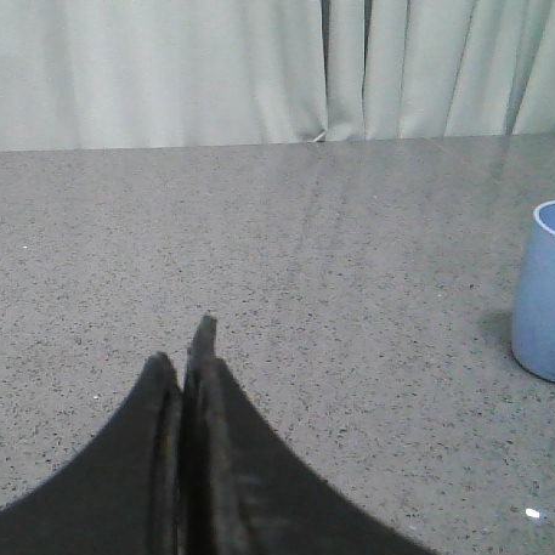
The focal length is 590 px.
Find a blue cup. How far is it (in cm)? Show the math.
Position in the image: (548, 293)
Opposite edges: (545, 203), (545, 379)
Size in pixels = 379 − 203 = 176 px
Actual size ≈ 11.6 cm
Depth = focal length × actual size ÷ size in pixels = 590 × 11.6 ÷ 176 = 38.9 cm
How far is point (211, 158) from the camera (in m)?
0.783
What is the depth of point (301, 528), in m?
0.064
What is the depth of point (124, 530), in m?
0.061
